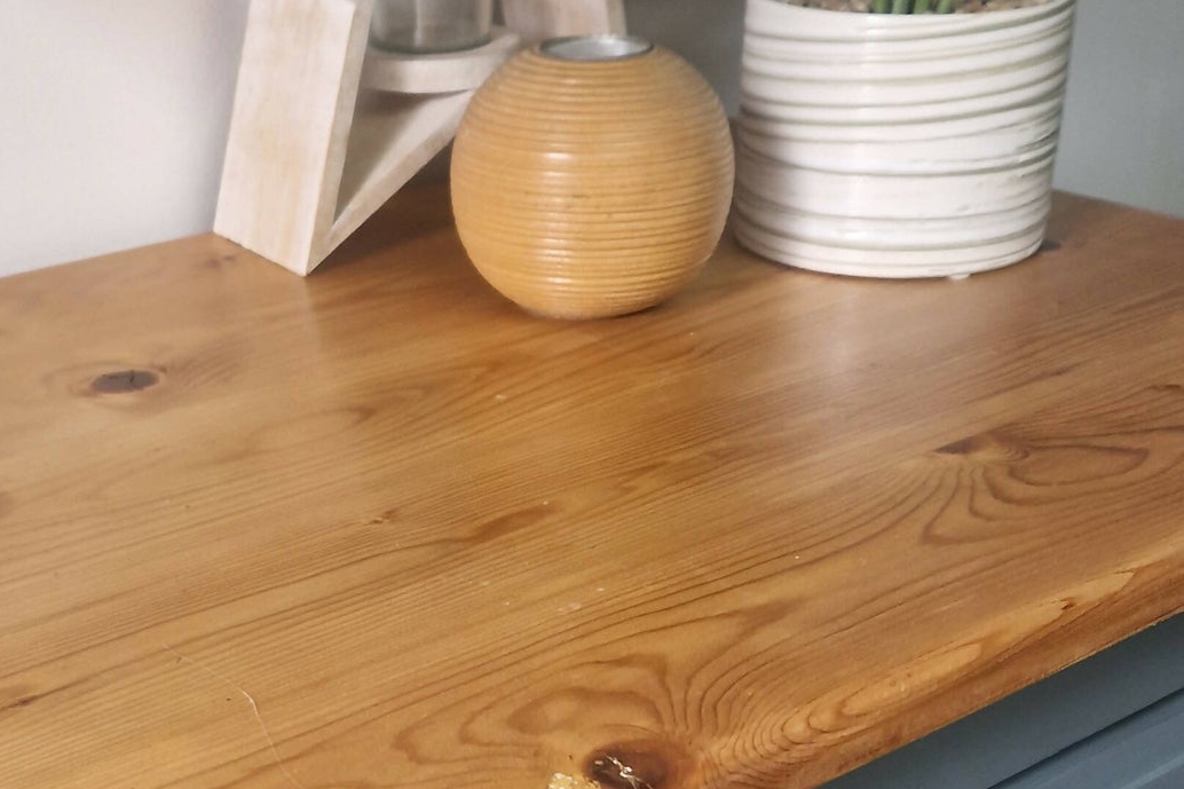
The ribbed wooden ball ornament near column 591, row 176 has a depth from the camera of 84.1 centimetres.
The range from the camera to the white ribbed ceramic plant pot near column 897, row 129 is 89.8 centimetres.
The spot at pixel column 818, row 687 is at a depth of 64.7 centimetres.
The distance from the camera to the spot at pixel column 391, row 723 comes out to 64.0 centimetres.
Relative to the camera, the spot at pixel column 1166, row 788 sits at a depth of 78.1 centimetres.
